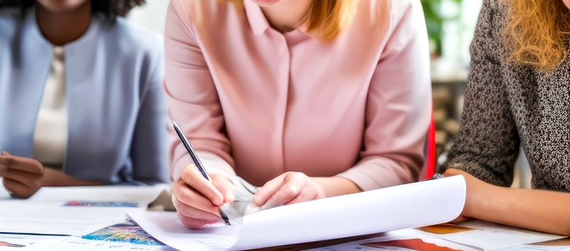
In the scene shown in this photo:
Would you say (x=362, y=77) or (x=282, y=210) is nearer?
(x=282, y=210)

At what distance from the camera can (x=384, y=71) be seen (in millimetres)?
1498

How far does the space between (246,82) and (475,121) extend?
459mm

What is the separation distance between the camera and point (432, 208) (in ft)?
3.31

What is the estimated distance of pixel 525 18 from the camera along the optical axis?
4.50 ft

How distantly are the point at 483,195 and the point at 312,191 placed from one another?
0.87ft

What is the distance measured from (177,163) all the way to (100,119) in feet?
1.39

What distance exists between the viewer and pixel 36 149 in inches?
68.5

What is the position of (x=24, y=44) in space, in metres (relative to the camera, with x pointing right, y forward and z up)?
(-0.66, 1.79, 0.20)

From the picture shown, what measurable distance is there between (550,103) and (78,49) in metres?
1.09

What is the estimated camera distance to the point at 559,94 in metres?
1.34

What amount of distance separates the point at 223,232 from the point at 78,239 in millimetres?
207

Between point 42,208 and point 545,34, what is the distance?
3.13 feet

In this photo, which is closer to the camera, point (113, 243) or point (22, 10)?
point (113, 243)

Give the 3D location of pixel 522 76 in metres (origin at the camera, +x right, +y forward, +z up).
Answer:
(0.43, 1.39, 0.09)

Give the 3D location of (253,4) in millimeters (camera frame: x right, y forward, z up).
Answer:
(-65, 1495, 250)

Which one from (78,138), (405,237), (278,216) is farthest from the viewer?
(78,138)

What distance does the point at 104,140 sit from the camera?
1761 millimetres

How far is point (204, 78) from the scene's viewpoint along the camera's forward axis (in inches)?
60.5

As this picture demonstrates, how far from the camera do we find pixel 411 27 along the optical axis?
1.51m

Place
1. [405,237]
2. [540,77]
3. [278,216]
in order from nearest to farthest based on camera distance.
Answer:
[278,216]
[405,237]
[540,77]

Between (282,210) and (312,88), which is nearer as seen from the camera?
(282,210)

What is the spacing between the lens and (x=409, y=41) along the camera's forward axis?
1496mm
